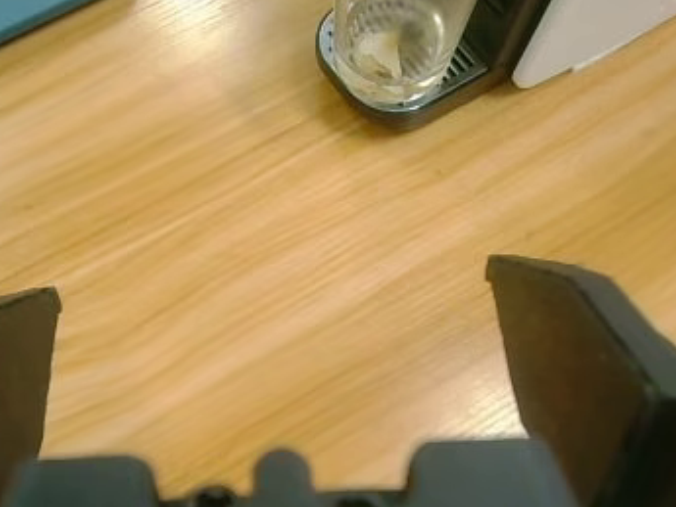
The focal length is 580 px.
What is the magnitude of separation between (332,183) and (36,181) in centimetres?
16.9

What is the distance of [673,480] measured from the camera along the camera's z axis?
0.079 m

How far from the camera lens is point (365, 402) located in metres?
0.290

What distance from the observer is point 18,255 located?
0.989 ft

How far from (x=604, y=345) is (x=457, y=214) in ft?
0.845

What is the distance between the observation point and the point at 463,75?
0.351 m

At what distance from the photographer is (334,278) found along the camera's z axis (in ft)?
1.040

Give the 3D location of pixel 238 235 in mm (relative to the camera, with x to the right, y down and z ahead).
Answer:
(-55, -10, 321)

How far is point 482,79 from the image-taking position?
0.356 metres

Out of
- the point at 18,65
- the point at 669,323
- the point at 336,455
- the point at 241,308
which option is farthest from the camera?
the point at 18,65

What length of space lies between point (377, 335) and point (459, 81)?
0.151m

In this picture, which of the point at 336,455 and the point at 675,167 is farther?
the point at 675,167

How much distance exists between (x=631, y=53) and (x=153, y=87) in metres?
0.295

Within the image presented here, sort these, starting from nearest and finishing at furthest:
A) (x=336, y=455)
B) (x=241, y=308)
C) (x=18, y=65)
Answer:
(x=336, y=455) < (x=241, y=308) < (x=18, y=65)

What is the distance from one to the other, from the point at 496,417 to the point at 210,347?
149 millimetres

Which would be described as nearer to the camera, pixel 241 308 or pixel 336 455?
pixel 336 455

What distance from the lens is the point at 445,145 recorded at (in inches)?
14.19

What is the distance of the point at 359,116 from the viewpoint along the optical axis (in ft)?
1.190

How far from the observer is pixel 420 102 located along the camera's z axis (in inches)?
13.47

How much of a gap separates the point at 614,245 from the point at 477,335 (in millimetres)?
96

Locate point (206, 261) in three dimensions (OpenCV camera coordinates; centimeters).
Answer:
(-7.1, 0.4, 31.3)

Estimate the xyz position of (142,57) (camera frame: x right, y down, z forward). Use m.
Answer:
(-0.121, -0.120, 0.365)

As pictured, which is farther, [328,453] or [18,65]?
[18,65]
